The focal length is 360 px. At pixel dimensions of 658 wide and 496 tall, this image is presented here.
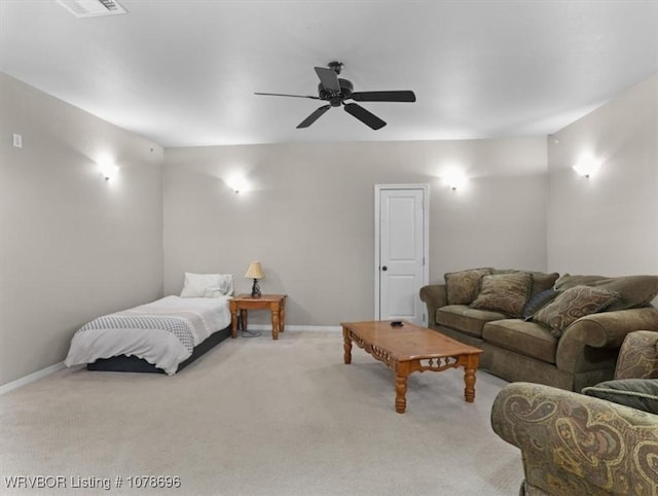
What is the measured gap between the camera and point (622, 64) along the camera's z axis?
3.02 metres

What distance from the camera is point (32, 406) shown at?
2.83 metres

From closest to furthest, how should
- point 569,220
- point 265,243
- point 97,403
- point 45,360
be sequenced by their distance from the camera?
1. point 97,403
2. point 45,360
3. point 569,220
4. point 265,243

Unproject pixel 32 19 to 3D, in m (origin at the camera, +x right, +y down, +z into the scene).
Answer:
(-1.94, -1.50, 2.39)

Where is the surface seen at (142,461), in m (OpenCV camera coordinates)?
(-1.08, 1.24, 2.11)

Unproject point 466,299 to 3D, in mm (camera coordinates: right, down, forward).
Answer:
(1680, 636, 4461)

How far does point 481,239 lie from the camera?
519 cm

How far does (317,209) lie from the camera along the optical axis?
5.36 m

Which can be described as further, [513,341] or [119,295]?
[119,295]

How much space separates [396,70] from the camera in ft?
10.2

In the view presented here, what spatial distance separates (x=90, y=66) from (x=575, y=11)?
363cm

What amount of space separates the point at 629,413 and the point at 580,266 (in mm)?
3942

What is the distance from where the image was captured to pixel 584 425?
3.48 ft

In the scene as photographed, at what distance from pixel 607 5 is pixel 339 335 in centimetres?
423

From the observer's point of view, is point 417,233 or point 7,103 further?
point 417,233

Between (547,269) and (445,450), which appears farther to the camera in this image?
(547,269)

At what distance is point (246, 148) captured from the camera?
546cm

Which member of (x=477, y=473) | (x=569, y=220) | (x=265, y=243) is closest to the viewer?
(x=477, y=473)

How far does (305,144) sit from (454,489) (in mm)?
4574

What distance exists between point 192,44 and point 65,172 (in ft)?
7.18

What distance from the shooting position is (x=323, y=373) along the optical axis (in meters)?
3.60

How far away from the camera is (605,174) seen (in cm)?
388

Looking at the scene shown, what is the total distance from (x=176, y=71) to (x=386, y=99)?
1802mm
